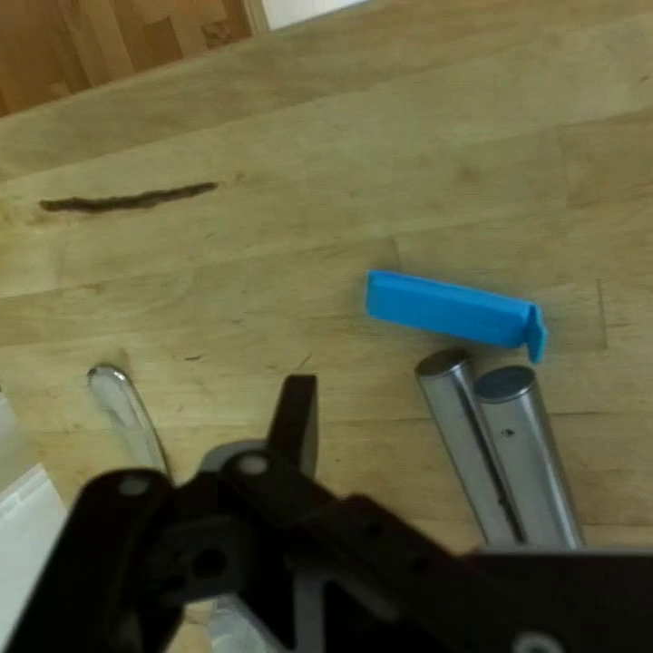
The depth of the blue clip is 21 centimetres.
Lengthwise, the blue clip comes in at around 6 centimetres.
